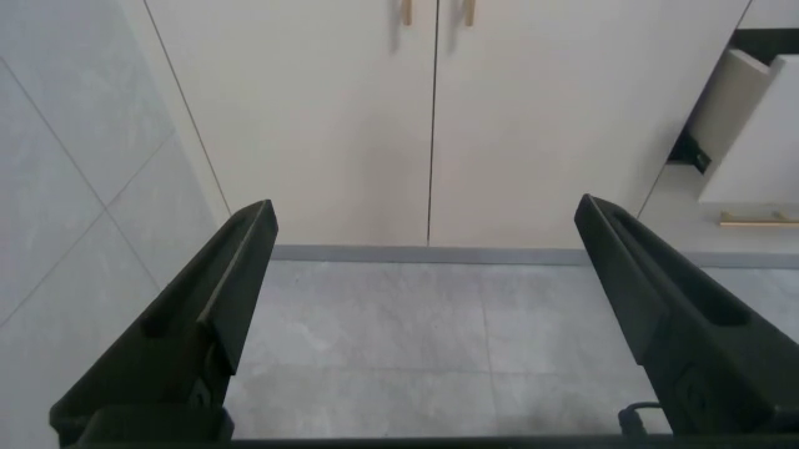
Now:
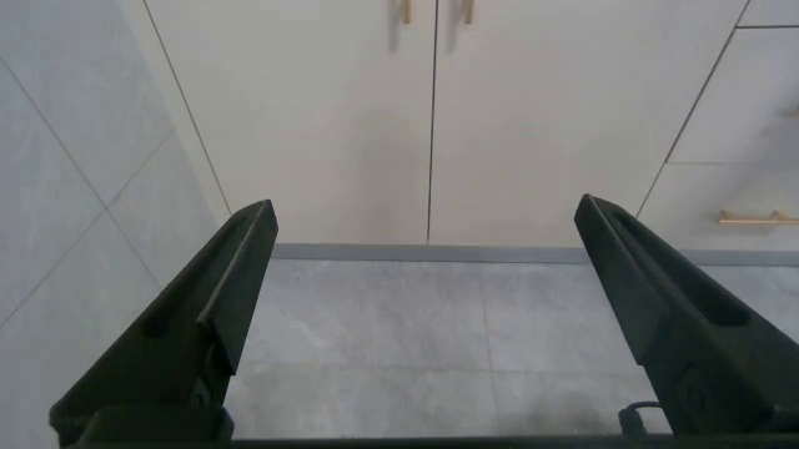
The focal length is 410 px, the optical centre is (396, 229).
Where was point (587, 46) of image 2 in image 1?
[587, 48]
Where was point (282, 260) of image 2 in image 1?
[282, 261]
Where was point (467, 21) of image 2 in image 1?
[468, 23]
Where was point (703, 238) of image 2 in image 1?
[703, 240]
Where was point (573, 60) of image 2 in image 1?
[574, 62]
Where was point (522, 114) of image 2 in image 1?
[522, 115]
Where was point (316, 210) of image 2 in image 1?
[316, 211]
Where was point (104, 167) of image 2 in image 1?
[103, 168]
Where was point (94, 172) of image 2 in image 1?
[93, 173]
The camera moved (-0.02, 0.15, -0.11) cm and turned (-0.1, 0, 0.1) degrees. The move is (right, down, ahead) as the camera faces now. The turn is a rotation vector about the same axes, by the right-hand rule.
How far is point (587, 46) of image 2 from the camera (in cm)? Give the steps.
In image 1: (587, 48)
Lens distortion: small
Corrected for the turn = (587, 48) rotated by (0.1, 0, -0.1) degrees = (587, 47)
Shift in y = 47 − 46 = 1 px, too small to triangulate
Depth by eye ≈ 56.4 cm
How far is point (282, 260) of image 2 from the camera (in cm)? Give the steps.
In image 1: (282, 261)
Lens distortion: small
Corrected for the turn = (282, 261) rotated by (0.1, 0, -0.1) degrees = (282, 260)
Shift in x = 282 − 282 = 0 px, too small to triangulate
Depth by eye ≈ 97.1 cm
